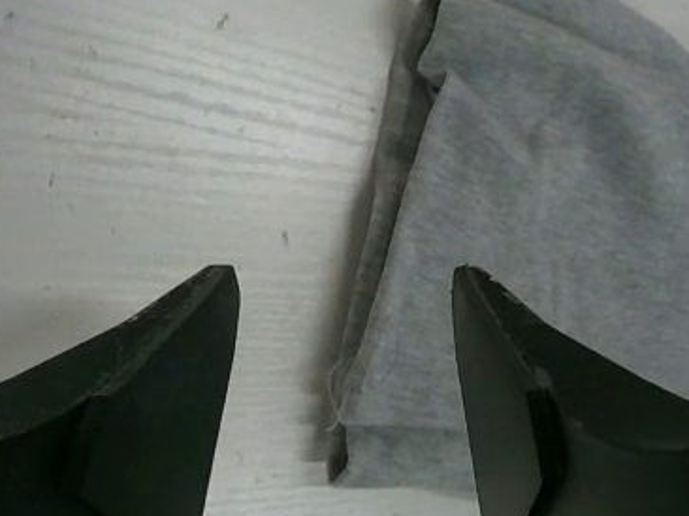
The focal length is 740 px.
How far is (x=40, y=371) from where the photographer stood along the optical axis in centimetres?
9.5

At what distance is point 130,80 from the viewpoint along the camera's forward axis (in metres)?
0.19

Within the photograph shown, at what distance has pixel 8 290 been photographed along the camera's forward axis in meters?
0.18

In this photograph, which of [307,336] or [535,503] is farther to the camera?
[307,336]

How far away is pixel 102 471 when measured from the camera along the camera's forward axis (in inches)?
3.21

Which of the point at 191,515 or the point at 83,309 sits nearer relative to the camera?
the point at 191,515

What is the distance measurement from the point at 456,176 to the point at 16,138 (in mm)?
126

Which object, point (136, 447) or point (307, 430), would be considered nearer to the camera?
point (136, 447)

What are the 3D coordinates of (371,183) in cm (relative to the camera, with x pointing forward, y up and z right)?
(23.1, 2.4, 0.9)

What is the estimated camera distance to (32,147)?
18.1 centimetres

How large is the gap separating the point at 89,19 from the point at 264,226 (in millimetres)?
73

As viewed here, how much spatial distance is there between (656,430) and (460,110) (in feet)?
0.56

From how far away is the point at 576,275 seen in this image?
0.27 m

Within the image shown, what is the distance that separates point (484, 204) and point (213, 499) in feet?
0.40

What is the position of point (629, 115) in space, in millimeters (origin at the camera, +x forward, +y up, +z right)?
(252, 50, 101)

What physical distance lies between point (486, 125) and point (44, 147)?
5.11 inches

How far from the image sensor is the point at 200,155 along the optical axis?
202 millimetres

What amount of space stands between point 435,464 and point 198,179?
0.374 feet

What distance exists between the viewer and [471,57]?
0.746ft

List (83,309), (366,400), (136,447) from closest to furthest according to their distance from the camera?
(136,447) → (83,309) → (366,400)

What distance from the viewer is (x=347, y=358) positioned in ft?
0.73

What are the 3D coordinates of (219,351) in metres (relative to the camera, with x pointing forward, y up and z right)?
(0.138, -0.017, -0.023)

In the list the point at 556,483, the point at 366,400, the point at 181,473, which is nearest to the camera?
the point at 556,483
